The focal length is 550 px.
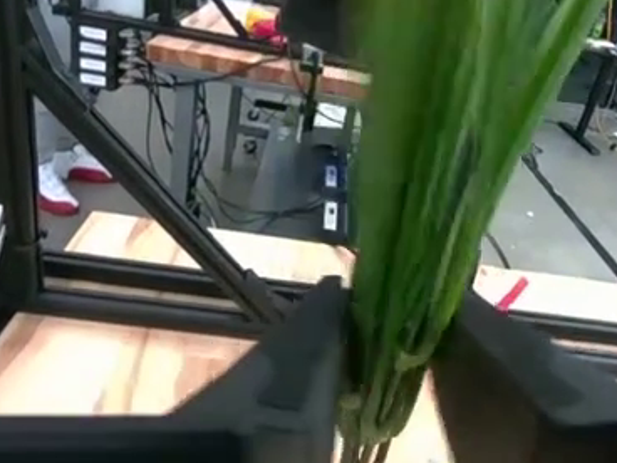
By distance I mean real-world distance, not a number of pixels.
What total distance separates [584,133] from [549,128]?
1.100 ft

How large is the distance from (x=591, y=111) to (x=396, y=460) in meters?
4.692

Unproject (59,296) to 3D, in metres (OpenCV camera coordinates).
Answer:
(-0.225, 0.058, 0.510)

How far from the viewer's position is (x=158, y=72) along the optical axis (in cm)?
151.6

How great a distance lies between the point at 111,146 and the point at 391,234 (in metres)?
0.389

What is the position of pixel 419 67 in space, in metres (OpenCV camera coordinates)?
(0.016, -0.024, 0.077)

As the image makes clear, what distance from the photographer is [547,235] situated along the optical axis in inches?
105.45

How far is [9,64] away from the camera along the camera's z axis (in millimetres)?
399

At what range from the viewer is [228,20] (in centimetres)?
157.4

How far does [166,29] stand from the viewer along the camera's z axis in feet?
5.043

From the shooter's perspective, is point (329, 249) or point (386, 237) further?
point (329, 249)

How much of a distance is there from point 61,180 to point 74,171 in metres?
0.108

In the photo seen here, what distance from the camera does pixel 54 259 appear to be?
1.779ft

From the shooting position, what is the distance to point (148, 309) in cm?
51.2

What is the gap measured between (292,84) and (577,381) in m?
1.463

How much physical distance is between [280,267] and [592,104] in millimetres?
4604

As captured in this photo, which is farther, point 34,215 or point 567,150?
point 567,150

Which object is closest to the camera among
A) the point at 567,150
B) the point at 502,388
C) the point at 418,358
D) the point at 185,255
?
the point at 502,388

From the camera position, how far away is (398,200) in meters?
0.086

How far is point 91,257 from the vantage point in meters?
0.553

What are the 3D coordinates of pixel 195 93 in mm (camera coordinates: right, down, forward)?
(-308, -381, 1503)

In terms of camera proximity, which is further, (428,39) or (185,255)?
(185,255)

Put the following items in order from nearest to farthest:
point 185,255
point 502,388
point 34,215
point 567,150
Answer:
point 502,388 < point 34,215 < point 185,255 < point 567,150
